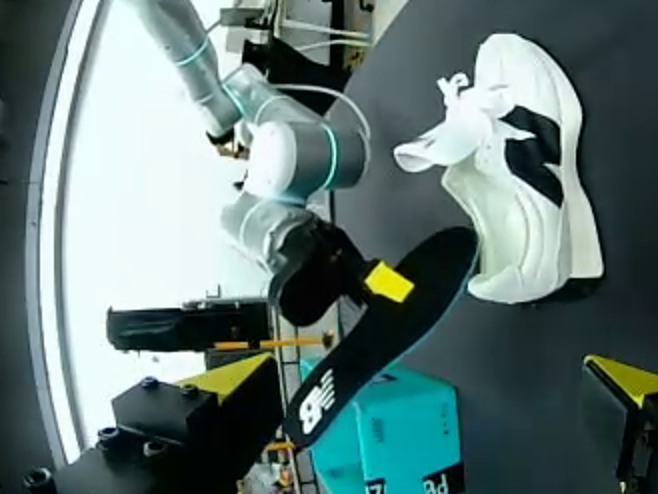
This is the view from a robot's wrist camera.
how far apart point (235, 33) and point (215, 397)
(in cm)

399

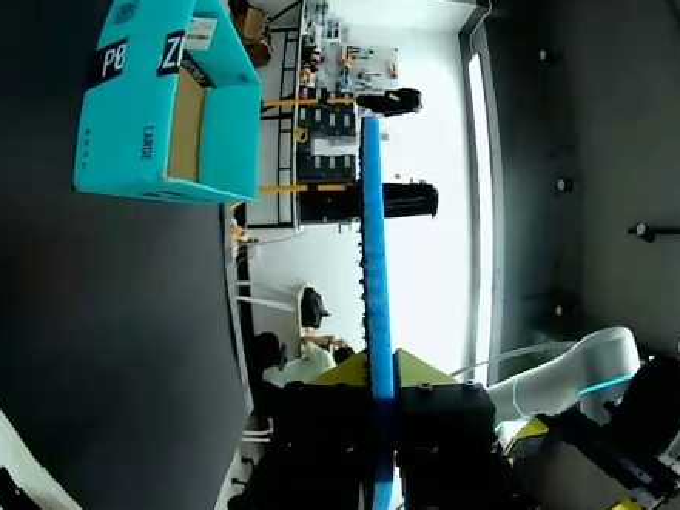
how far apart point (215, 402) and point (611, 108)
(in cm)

312

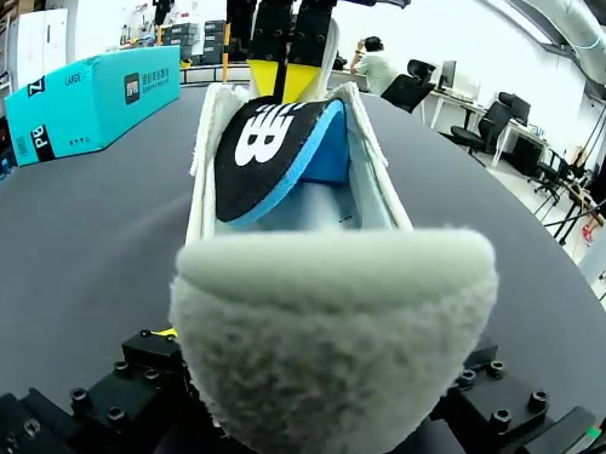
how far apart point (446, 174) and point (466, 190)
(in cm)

4

